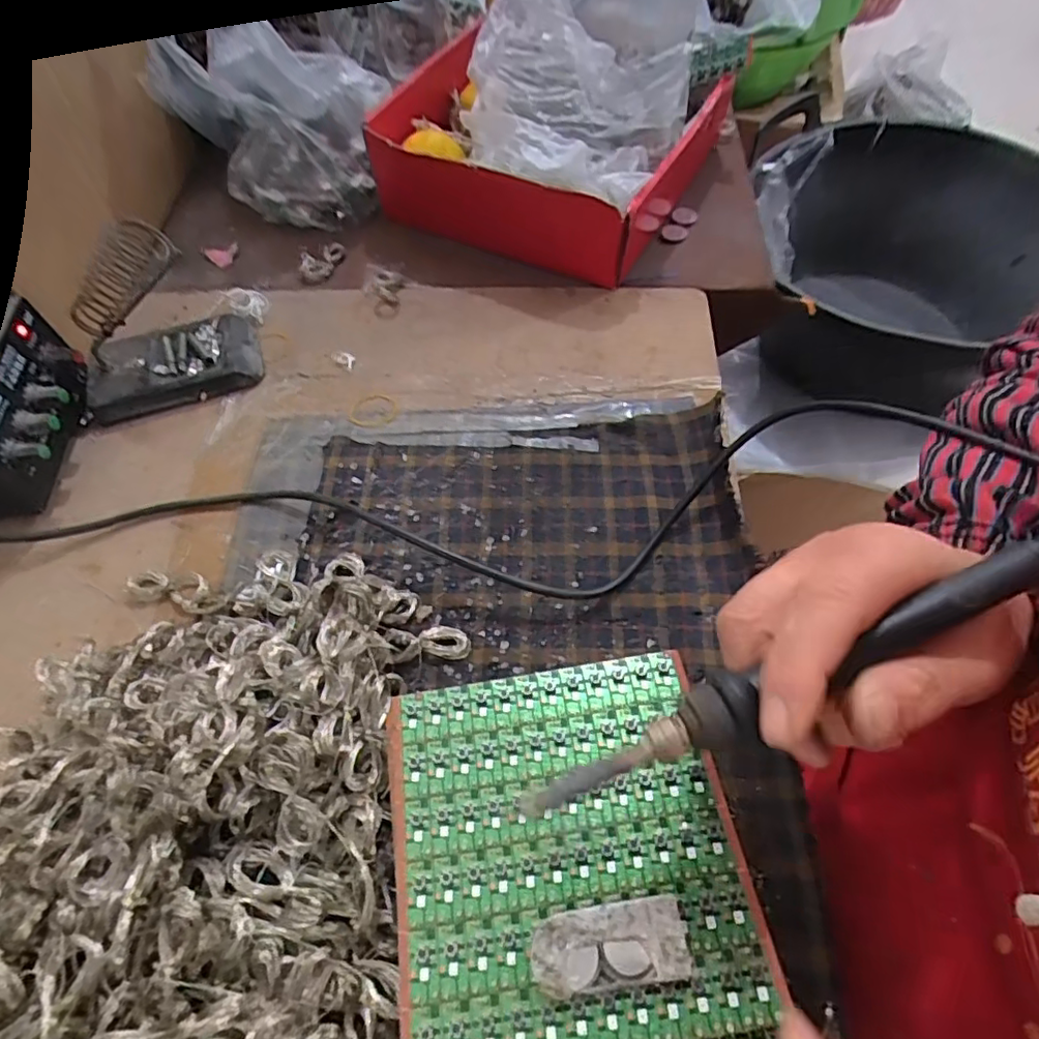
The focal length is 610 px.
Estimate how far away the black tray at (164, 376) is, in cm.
40.8
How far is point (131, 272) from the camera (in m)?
0.348
